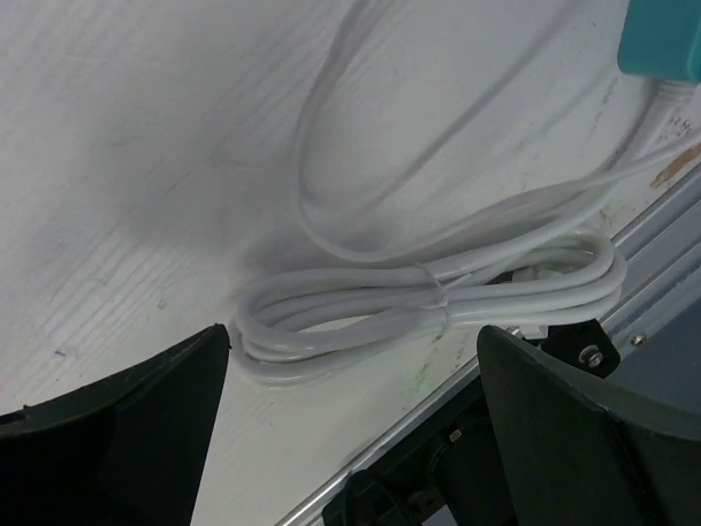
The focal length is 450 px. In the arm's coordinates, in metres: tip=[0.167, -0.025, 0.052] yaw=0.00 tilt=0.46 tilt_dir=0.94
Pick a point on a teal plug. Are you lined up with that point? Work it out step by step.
Teal plug: at (668, 43)
Where the gripper would land: (326, 281)
Error right in the image ≈ 0.133 m
Error up in the image ≈ 0.085 m
Image right, in the arm's axes = (cos(yaw), sin(yaw)) = (cos(0.00), sin(0.00)) = (1.000, 0.000)
Image up, in the arm's axes = (-sin(yaw), cos(yaw)) = (0.000, 1.000)
Move = error right * image right + error up * image up = 0.133 * (1.000, 0.000) + 0.085 * (0.000, 1.000) = (0.133, 0.085) m
Goal = tip + move = (0.167, -0.025) + (0.133, 0.085) = (0.300, 0.060) m
Length of the move = sqrt(0.133^2 + 0.085^2) = 0.158 m
Lined up (within 0.02 m)? 0.158 >= 0.02, so no
